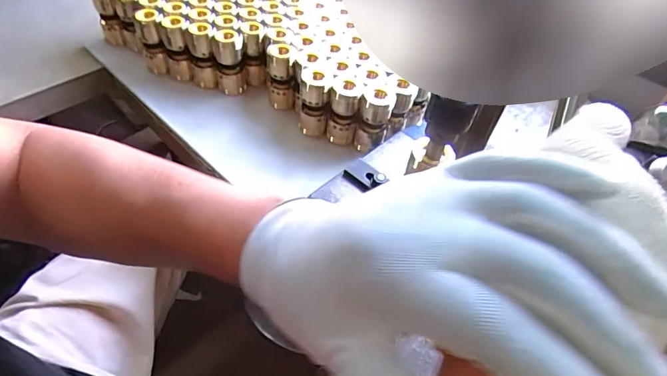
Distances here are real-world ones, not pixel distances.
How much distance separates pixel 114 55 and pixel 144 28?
10.5 cm

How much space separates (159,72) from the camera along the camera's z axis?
25.51 inches

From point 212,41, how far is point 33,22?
1.241 ft

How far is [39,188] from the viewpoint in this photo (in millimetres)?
287

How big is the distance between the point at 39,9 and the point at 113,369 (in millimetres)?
618

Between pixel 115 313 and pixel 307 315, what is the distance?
490 millimetres

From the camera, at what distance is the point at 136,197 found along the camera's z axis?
0.855 ft

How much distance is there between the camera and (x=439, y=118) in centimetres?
36.0

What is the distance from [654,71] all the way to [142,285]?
0.811 metres

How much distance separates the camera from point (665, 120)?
0.569 metres

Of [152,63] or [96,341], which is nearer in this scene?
[96,341]

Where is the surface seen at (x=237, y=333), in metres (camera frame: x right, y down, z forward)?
(-0.263, 0.398, 1.142)

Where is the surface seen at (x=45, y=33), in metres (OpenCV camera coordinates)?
(-0.479, -0.257, 0.691)

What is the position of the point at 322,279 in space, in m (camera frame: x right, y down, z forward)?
(-0.004, 0.036, 0.163)

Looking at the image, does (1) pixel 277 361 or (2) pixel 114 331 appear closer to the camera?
(2) pixel 114 331

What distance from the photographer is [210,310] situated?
46.46 inches

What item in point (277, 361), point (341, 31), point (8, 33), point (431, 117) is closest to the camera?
point (431, 117)

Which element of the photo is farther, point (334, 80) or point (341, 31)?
point (341, 31)

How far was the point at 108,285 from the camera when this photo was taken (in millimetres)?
563

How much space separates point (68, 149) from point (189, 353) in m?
0.978

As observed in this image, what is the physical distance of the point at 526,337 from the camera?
12.8 centimetres

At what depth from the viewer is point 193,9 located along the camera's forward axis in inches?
24.27

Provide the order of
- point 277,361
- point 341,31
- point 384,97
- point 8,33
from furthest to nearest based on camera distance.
1. point 277,361
2. point 8,33
3. point 341,31
4. point 384,97
